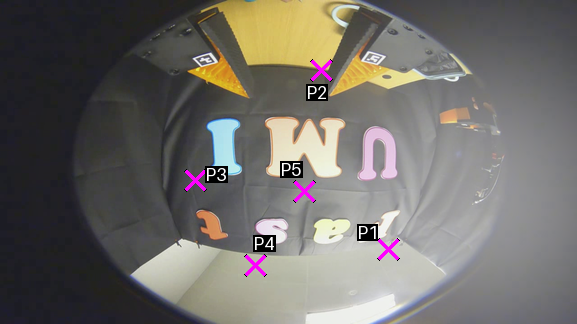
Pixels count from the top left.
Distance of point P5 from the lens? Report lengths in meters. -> ~0.715 meters
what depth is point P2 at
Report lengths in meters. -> ~0.610 meters
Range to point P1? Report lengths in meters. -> ~1.720 meters
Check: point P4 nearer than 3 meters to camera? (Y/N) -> Y
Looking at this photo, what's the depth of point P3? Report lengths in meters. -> ~0.691 meters
